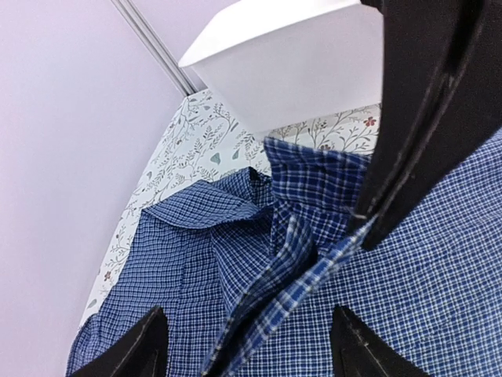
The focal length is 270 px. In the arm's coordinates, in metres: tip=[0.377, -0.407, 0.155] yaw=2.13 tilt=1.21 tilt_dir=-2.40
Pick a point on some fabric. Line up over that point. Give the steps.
Fabric: pixel (248, 259)
Spot straight below the gripper: (326, 348)
Gap right in the picture ~ -0.067 m
Gap up in the picture ~ 0.098 m
Picture right, in the arm's axes = (cos(yaw), sin(yaw)) = (cos(2.13), sin(2.13)) = (-0.531, 0.848)
Picture up, in the arm's axes = (-sin(yaw), cos(yaw)) = (-0.848, -0.531)
Move = gap right * picture right + gap up * picture up = -0.067 * (-0.531, 0.848) + 0.098 * (-0.848, -0.531) = (-0.048, -0.109) m
Goal = tip + move = (0.377, -0.407) + (-0.048, -0.109) = (0.329, -0.516) m
Distance to move = sqrt((-0.048)**2 + (-0.109)**2) = 0.119 m
Lined up before the move (within 0.02 m)? 0.119 >= 0.02, so no
